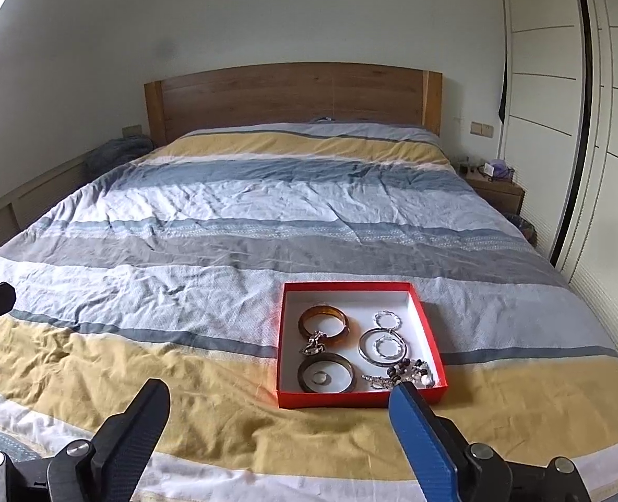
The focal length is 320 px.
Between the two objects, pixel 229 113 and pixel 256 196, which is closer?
pixel 256 196

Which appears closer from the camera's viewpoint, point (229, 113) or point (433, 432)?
point (433, 432)

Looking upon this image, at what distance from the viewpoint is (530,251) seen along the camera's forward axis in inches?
27.68

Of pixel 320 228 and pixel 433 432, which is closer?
pixel 433 432

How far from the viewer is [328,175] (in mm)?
1175

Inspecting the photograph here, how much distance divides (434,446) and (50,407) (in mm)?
474

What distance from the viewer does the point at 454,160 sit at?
1952 millimetres

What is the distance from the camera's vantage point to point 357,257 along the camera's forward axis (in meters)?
0.637

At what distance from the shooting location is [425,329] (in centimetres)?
42.3

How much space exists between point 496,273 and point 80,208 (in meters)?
1.309

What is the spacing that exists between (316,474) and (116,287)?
0.499 meters

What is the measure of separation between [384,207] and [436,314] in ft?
1.565

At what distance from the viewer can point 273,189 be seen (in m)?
1.042

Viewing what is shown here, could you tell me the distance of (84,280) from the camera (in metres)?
0.568

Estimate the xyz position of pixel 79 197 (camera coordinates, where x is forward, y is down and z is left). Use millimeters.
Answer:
(1044, -252, 908)

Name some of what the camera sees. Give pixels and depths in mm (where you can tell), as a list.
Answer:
- red tray [358, 399]: 329 mm
- amber bangle [322, 321]
- bed [220, 265]: 605 mm

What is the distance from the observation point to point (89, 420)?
289 mm

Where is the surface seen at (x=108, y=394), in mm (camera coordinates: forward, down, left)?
(330, 180, 262)
